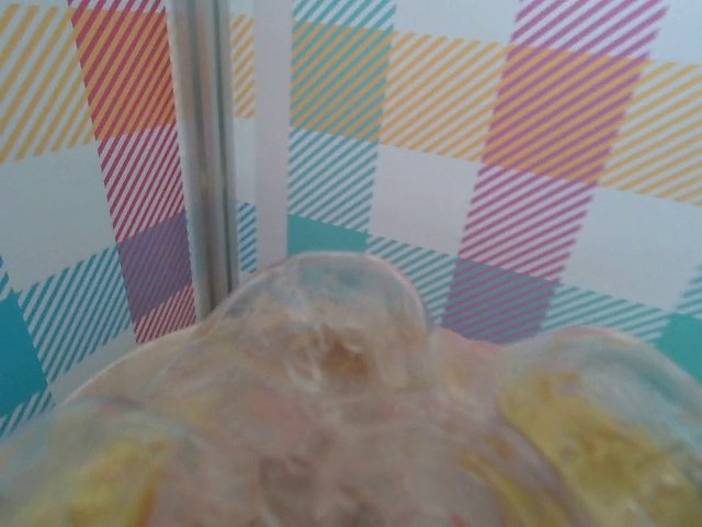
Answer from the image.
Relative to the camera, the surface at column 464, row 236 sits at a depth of 38.1 cm.
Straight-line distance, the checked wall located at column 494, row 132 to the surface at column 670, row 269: 17.3 cm.
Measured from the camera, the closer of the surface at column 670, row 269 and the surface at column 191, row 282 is the surface at column 670, row 269.
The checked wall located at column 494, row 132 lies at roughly 33.4 cm from the camera.
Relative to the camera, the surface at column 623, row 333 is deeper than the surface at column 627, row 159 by 5.6 cm.
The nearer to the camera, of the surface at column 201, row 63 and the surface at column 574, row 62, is the surface at column 574, row 62.
